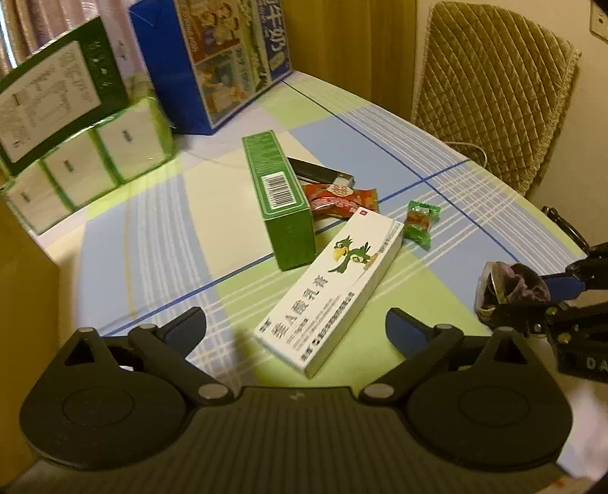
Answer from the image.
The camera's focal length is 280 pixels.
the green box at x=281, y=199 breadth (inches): 1
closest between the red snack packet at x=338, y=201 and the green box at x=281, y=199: green box
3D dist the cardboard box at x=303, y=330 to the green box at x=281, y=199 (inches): 3
